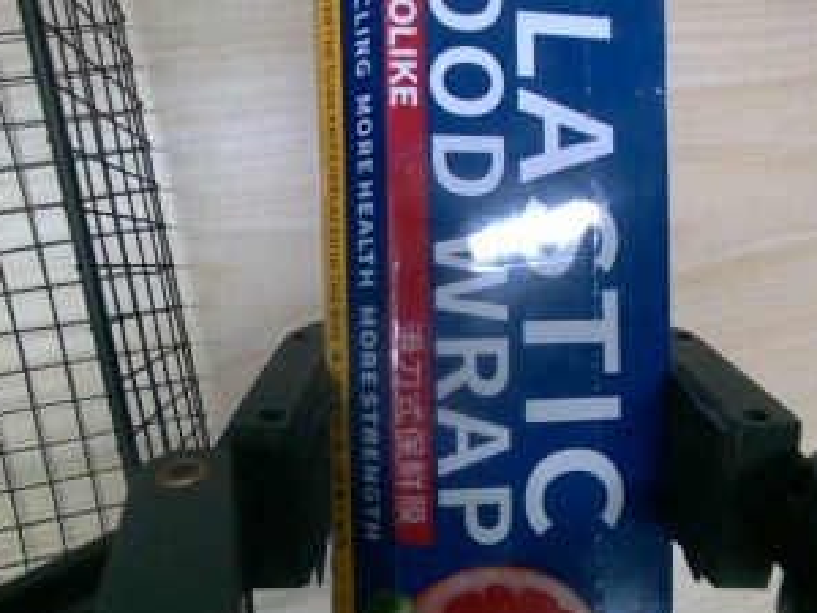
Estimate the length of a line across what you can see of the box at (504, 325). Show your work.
Real size ≈ 4.8 cm
Opposite edges: (329, 328), (669, 323)
Size in pixels = √((669 - 329)² + (328 - 323)²) = 340 px
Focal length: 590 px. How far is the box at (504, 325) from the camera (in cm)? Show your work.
Distance from the camera = focal length · real size / size in pixels = 590 · 4.8 / 340 = 8.3 cm
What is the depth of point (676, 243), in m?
0.23
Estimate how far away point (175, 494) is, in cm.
6.4
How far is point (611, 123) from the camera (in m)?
0.08
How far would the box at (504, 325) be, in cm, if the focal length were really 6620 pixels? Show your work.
Distance from the camera = focal length · real size / size in pixels = 6620 · 4.8 / 340 = 93.5 cm
